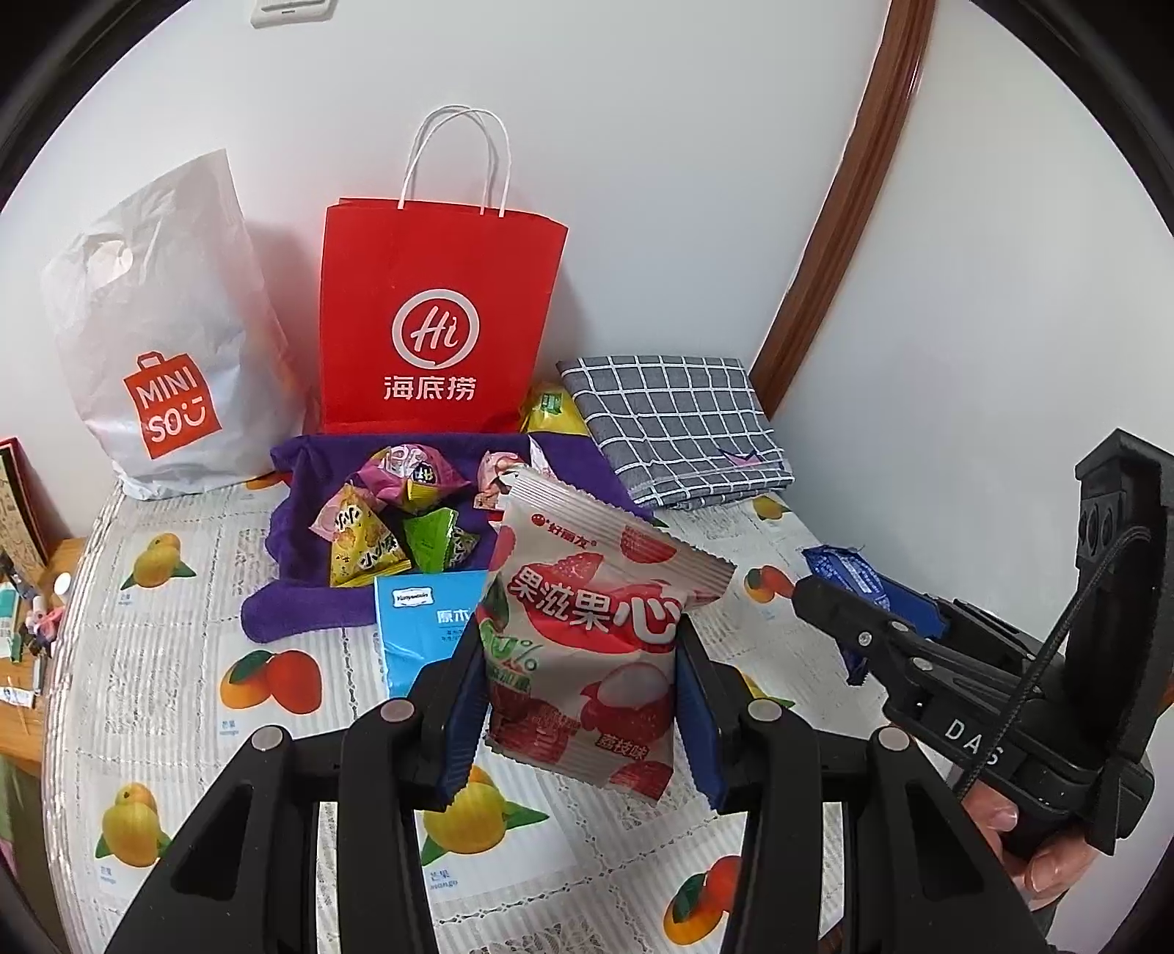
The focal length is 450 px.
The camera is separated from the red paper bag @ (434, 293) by 36.2 centimetres.
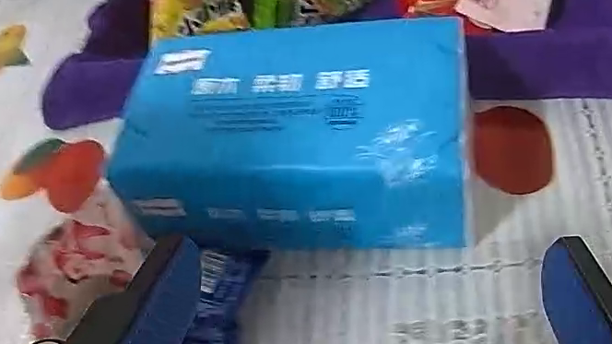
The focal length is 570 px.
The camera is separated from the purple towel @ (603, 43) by 25.8 centimetres.
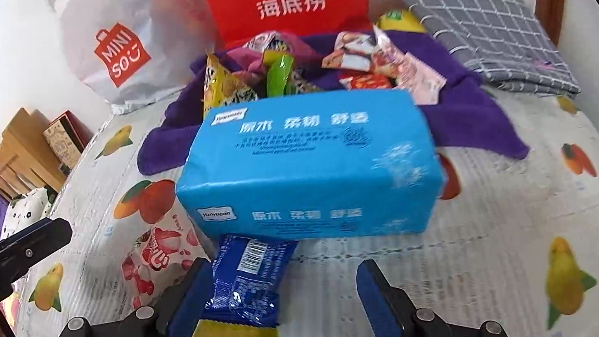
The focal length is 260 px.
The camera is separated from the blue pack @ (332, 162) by 12.6 centimetres.
